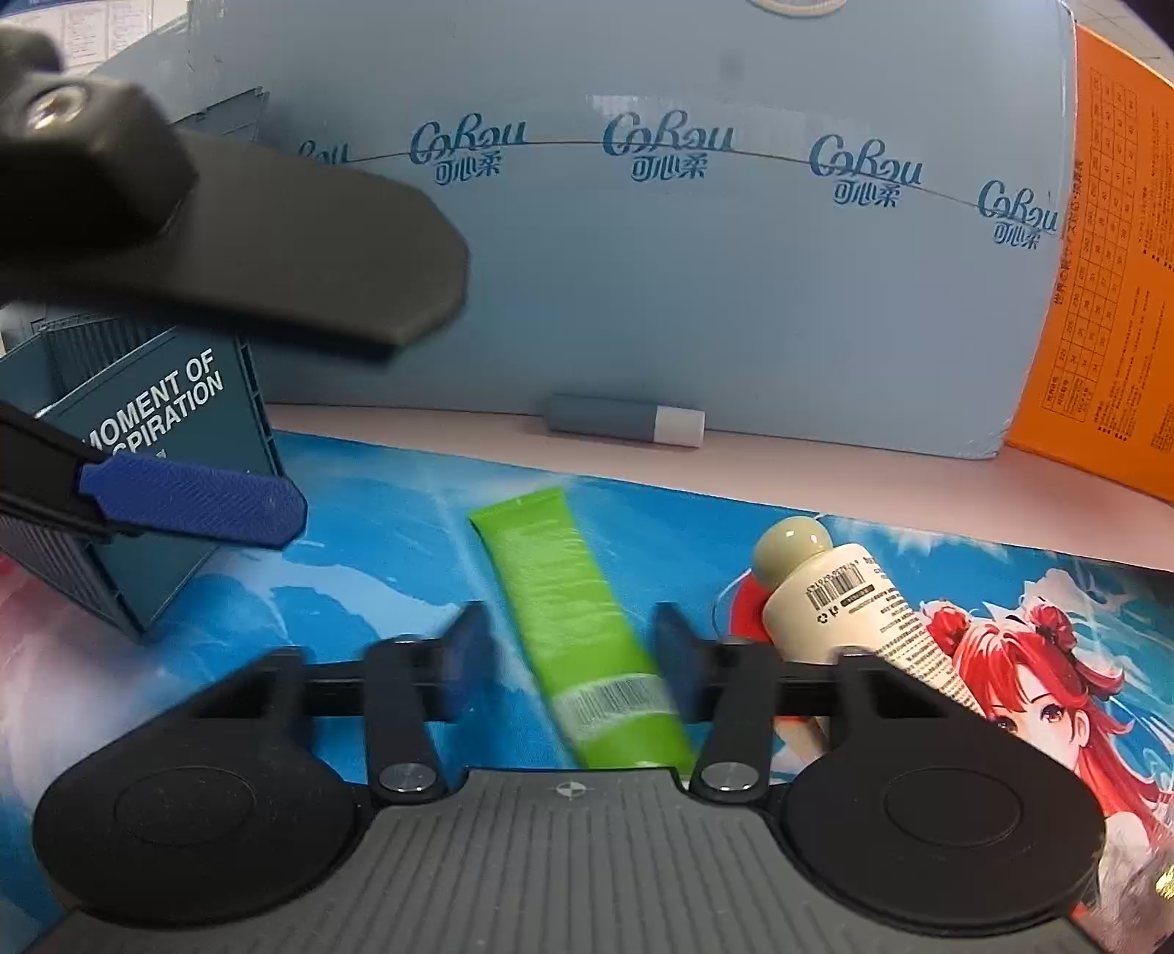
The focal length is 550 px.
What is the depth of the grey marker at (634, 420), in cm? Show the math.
Physical size: about 7.7 cm
Endpoints: (545, 410), (704, 428)
Size in the image = sqrt((704 - 545)^2 + (428 - 410)^2) = 160 px
Depth = focal length * physical size / size in the image = 550 * 7.7 / 160 = 26.5 cm
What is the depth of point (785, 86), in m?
0.165
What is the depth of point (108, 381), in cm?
13.2
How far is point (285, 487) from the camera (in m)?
0.123
